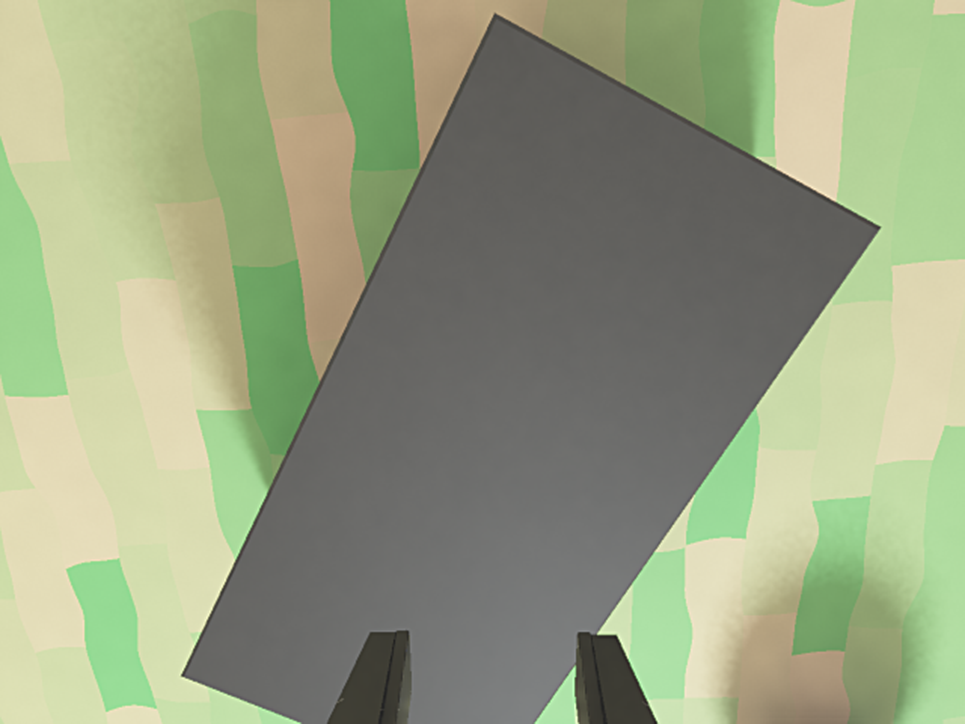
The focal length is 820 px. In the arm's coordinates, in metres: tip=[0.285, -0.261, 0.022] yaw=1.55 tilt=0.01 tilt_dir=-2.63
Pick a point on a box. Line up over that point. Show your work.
Box: at (522, 392)
Going straight down, the gripper lands at: (495, 460)
Error right in the picture: about 0.006 m
Error up in the picture: about 0.015 m
Picture right, in the arm's axes = (cos(yaw), sin(yaw)) = (cos(1.55), sin(1.55)) = (0.021, 1.000)
Picture up, in the arm's axes = (-sin(yaw), cos(yaw)) = (-1.000, 0.021)
Move = error right * picture right + error up * picture up = 0.006 * (0.021, 1.000) + 0.015 * (-1.000, 0.021) = (-0.015, 0.006) m
New position = tip + move = (0.285, -0.261) + (-0.015, 0.006) = (0.270, -0.255) m
Distance to move = sqrt((-0.015)^2 + 0.006^2) = 0.016 m
Already lined up (within 0.02 m)? 0.016 < 0.02, so yes
